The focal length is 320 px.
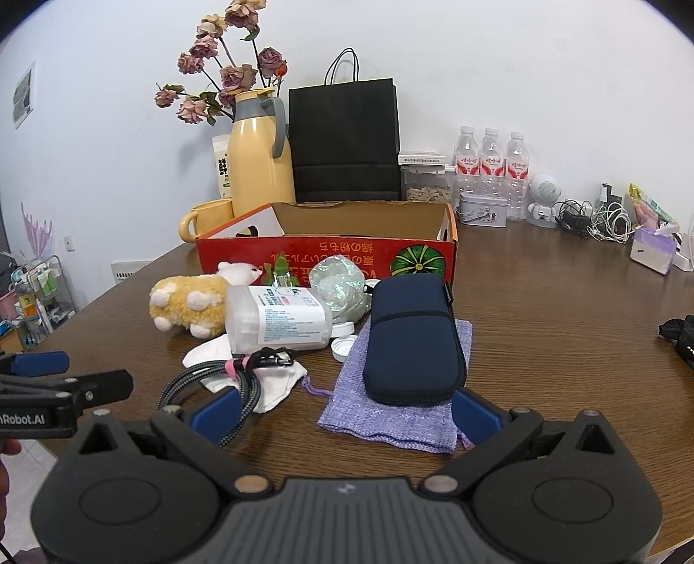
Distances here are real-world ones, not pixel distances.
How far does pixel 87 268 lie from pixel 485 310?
67.49 inches

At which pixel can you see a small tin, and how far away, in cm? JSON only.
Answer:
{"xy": [482, 211], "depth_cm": 63.2}

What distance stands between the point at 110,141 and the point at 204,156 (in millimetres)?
519

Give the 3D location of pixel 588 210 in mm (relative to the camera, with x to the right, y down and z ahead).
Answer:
(592, -252, 602)

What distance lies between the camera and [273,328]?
246 mm

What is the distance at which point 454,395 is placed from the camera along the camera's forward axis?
0.422 feet

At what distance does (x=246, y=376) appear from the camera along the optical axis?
0.220m

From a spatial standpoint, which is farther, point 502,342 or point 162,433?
point 502,342

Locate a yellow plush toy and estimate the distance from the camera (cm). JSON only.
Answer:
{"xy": [191, 304], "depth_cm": 27.7}

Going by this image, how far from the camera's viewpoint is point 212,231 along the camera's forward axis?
0.420 m

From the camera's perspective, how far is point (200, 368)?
0.241 meters

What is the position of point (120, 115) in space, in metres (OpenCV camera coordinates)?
(-0.849, -0.740, 0.809)

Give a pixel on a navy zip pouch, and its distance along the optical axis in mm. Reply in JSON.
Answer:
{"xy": [412, 339], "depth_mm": 235}

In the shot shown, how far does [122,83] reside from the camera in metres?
0.743

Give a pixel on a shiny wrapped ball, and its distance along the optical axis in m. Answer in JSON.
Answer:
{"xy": [341, 284], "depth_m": 0.289}

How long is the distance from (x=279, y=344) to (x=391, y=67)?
0.754m

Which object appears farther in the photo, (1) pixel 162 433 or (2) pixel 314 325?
(2) pixel 314 325

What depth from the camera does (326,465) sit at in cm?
18.1

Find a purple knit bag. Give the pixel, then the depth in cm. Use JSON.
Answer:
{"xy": [391, 417], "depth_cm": 20.4}

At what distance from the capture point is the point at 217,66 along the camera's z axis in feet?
2.256

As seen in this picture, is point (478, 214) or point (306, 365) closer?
point (306, 365)

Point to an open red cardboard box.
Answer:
[347, 247]

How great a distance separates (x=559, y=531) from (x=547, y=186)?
804 mm
